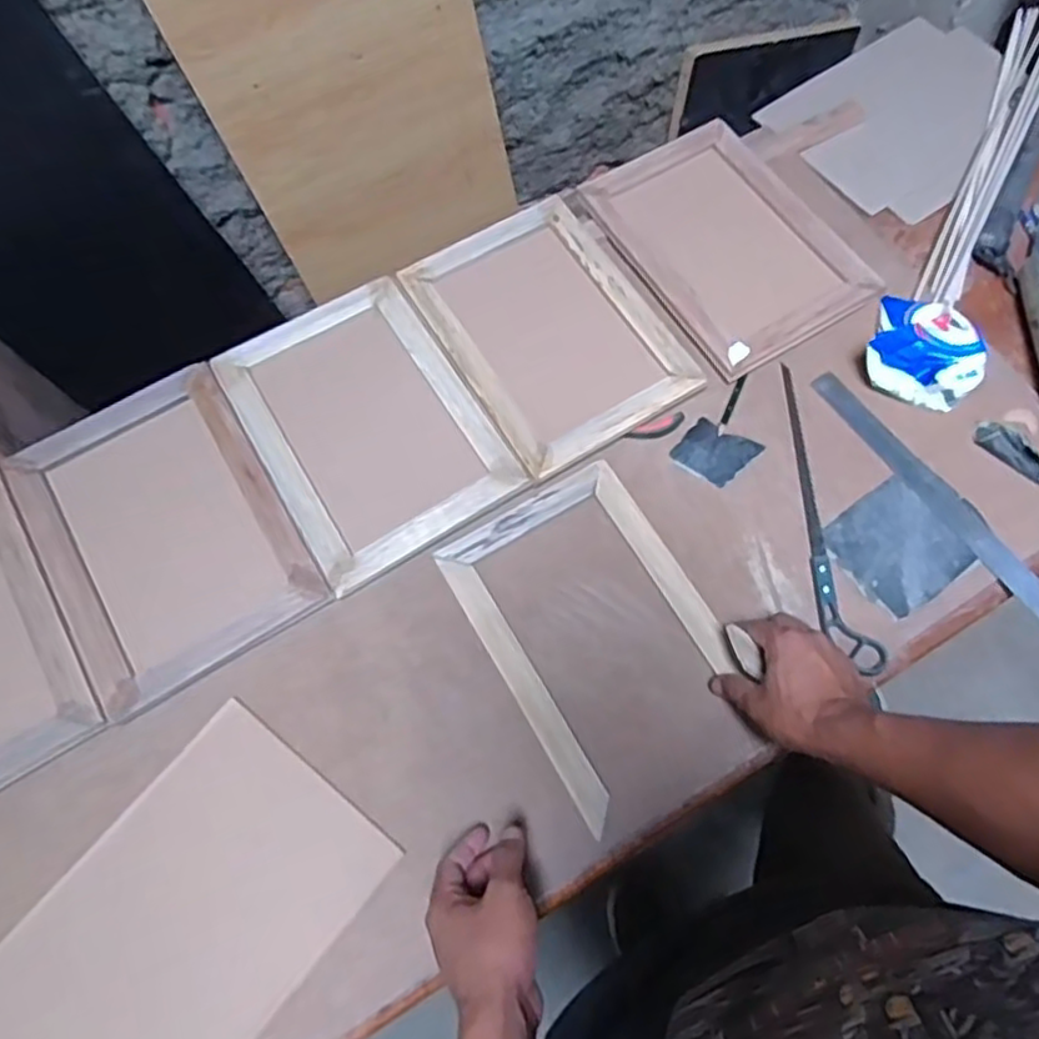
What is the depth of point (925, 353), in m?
0.781
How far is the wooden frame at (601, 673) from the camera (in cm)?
71.6
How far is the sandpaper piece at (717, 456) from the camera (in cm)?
78.7
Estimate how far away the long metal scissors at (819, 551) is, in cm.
75.8
